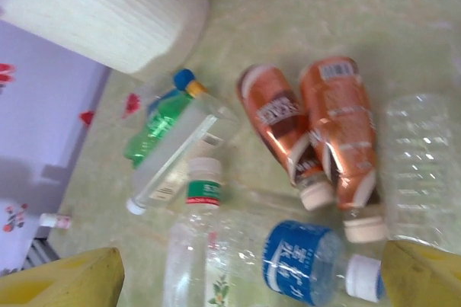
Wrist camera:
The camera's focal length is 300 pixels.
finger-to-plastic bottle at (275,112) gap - 219 mm.
